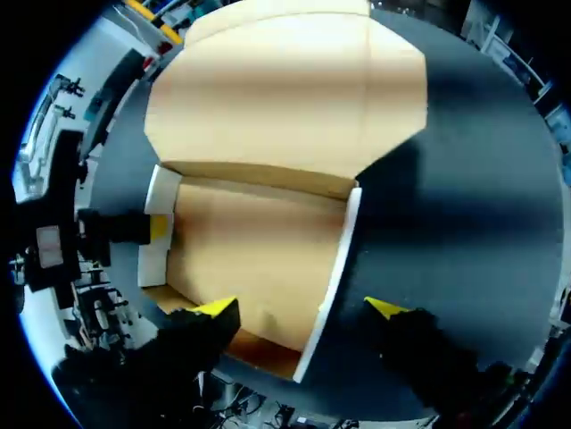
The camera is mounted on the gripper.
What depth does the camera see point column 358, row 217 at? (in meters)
That's 0.142 m.
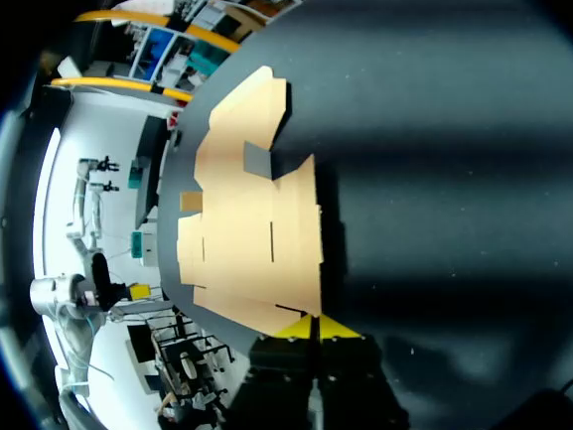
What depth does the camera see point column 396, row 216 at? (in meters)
That's 0.138 m.
